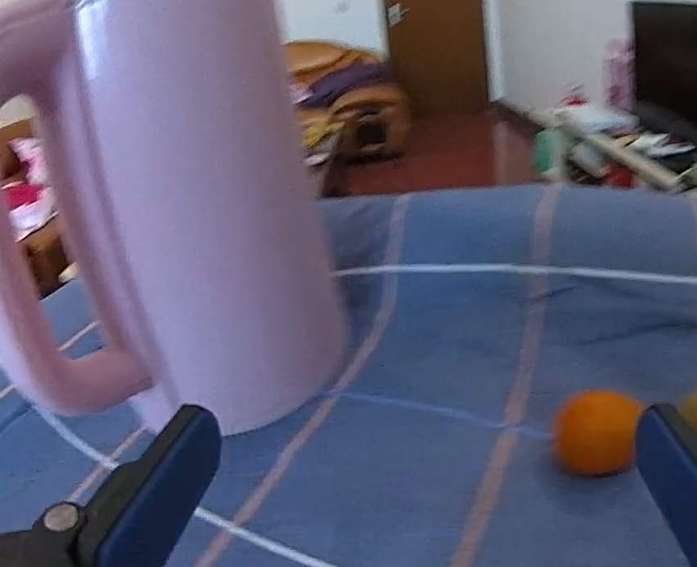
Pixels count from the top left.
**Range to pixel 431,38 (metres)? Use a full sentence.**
Seen from the camera, pixel 431,38 lies at a depth of 3.738 m.

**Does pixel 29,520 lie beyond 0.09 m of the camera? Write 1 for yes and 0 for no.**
1

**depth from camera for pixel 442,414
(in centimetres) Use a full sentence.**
The camera is separated from pixel 442,414 by 22.0 cm.

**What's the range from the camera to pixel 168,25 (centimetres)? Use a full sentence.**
The distance between the lens and pixel 168,25 is 15.6 cm.

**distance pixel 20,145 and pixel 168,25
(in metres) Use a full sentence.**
The estimated distance from pixel 168,25 to pixel 20,145 is 3.081 m.

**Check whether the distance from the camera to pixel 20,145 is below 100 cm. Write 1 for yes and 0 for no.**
0

